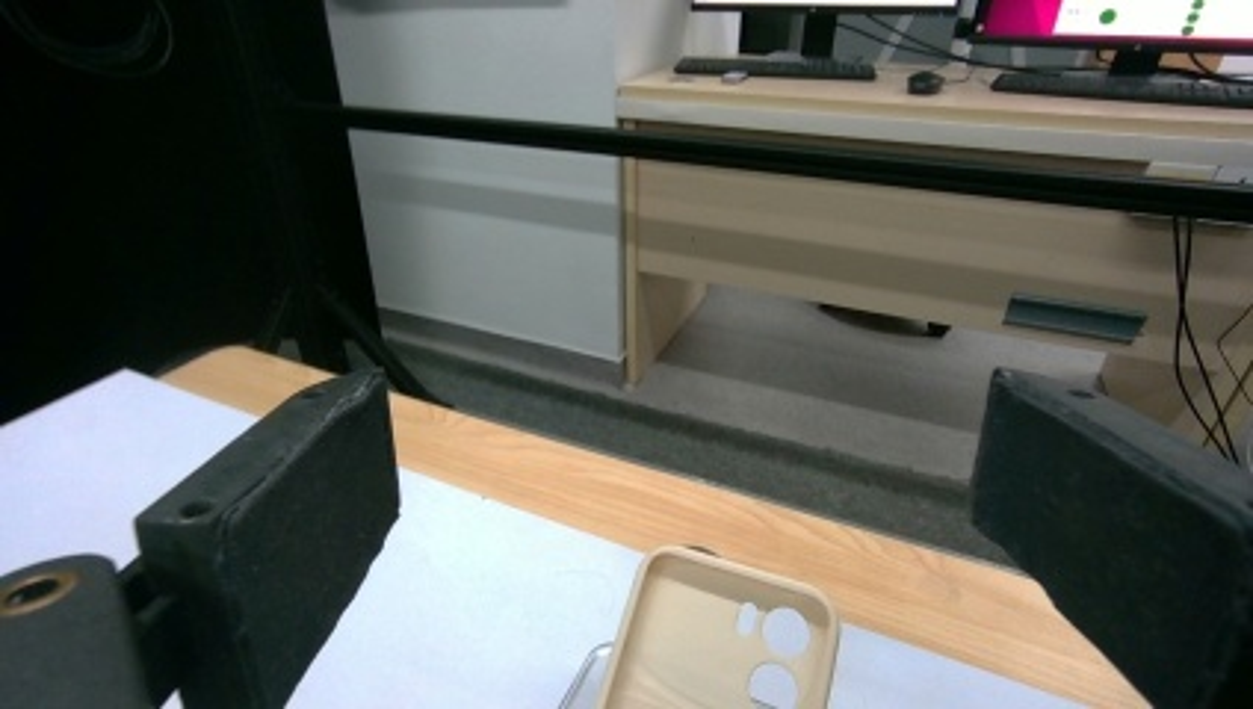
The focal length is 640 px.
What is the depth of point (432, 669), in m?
0.333
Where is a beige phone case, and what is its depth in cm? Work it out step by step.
Position in the image: (728, 633)
Edges: (622, 627), (837, 627)
Size in the image = 837 - 622 = 215 px
True size ≈ 8.4 cm
Distance from the camera = focal length · true size / size in the image = 640 · 8.4 / 215 = 25.0 cm
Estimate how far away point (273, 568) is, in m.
0.065
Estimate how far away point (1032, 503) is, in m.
0.083
